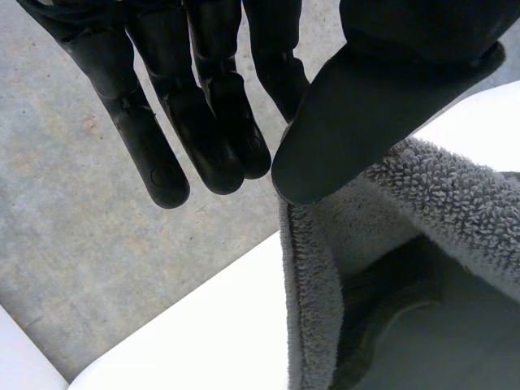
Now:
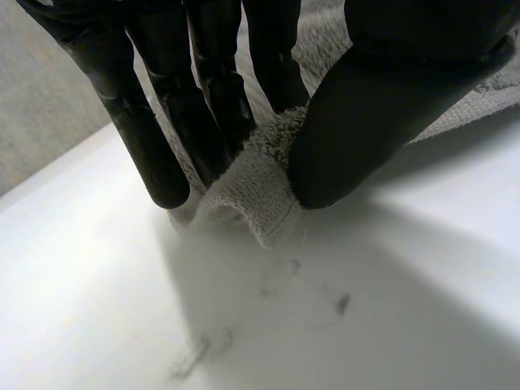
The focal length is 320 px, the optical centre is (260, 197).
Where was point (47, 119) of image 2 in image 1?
[134, 299]
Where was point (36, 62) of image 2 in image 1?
[134, 257]
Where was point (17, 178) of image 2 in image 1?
[103, 348]
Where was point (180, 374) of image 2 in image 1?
out of view
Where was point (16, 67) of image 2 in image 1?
[120, 261]
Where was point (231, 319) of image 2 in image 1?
out of view
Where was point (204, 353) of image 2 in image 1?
out of view
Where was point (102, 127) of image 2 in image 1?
[175, 302]
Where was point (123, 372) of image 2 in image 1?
out of view
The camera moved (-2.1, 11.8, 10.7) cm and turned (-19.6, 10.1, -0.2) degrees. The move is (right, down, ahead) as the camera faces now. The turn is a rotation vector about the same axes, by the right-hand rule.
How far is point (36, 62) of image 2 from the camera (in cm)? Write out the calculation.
Match in image 1: (134, 257)
Lens distortion: small
Without the rotation = (134, 257) rotated by (19.6, -10.1, 0.2) degrees = (64, 146)
Parallax in y = 146 − 62 = 84 px
Pixels from centre = 146 − 197 = -51 px
Depth = (focal length × move down − pixels from centre × move ahead) ÷ parallax = (320 × 11.8 − (-51) × 10.7) ÷ 84 = (3776 − (-545.7)) ÷ 84 = 4321.7 ÷ 84 = 51.4 cm
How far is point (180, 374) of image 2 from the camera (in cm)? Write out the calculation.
Match in image 1: out of view, so can't triangulate
Estimated depth ≈ 10.7 cm
